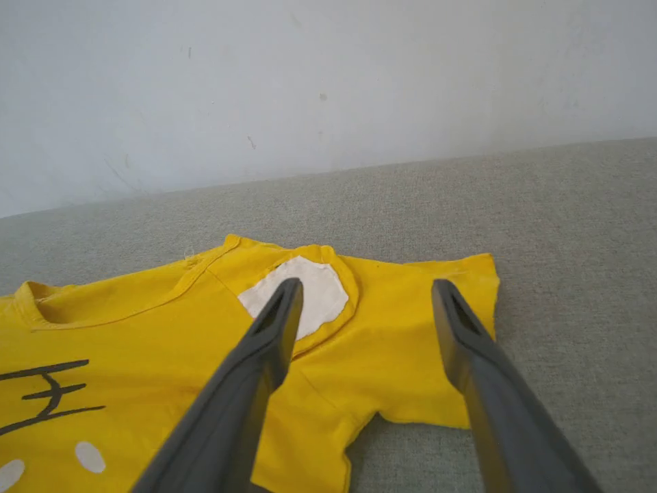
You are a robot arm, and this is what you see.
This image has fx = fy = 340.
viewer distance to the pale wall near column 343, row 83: 422 mm
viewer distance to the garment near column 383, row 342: 184 mm
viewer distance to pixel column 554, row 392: 150 mm
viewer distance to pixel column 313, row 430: 164 mm
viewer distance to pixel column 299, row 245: 277 mm
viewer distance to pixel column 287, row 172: 534 mm
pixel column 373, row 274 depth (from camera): 224 mm
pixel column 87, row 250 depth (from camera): 359 mm
